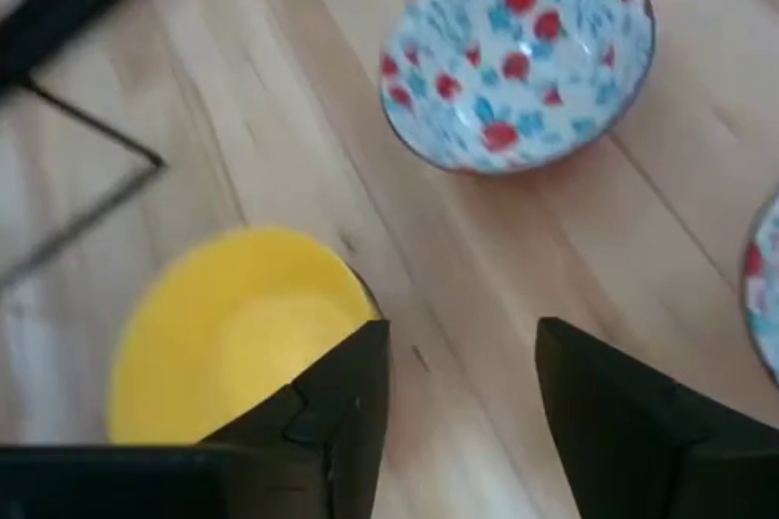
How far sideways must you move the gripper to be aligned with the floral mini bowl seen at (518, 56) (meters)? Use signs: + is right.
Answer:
0.041
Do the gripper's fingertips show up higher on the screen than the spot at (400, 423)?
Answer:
Yes.
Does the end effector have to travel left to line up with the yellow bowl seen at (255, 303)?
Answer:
Yes.
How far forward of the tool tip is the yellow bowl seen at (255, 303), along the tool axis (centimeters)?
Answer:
13.7
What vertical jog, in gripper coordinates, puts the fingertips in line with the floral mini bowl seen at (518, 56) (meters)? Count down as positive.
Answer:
-0.061
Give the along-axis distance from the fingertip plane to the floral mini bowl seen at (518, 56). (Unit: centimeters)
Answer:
19.5
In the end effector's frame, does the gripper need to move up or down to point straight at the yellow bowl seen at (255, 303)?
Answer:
down
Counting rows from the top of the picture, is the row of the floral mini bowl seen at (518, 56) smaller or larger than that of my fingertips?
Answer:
Smaller.
